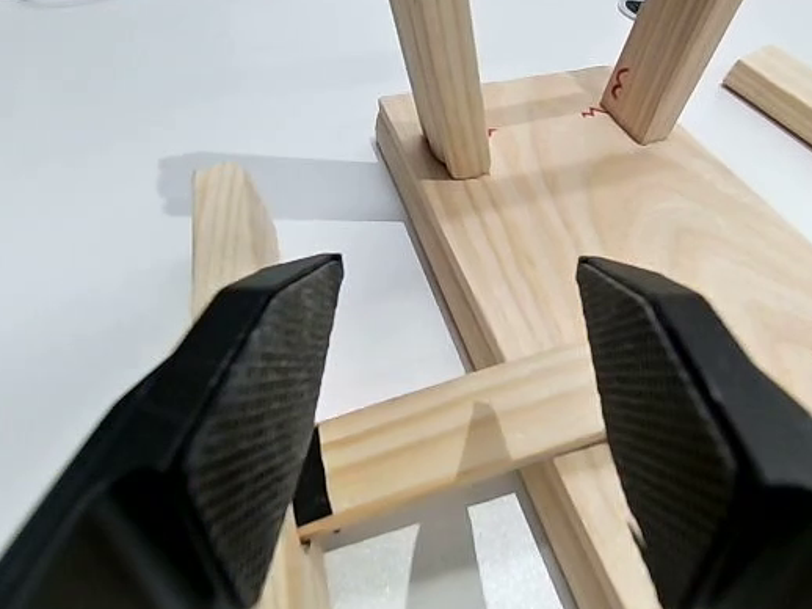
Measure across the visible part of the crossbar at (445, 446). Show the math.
True span ≈ 2.7 cm
Edges: (427, 388), (458, 485)
Span in pixels = √((458 − 427)² + (485 − 388)²) = 102 px
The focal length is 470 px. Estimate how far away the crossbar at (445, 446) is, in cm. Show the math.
Distance from the camera = focal length × true span / span in pixels = 470 × 2.7 / 102 = 12.4 cm
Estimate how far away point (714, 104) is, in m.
0.308
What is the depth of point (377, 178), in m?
0.238
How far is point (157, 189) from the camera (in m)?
0.223
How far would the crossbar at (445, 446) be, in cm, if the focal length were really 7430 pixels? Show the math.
Distance from the camera = focal length × true span / span in pixels = 7430 × 2.7 / 102 = 196.7 cm
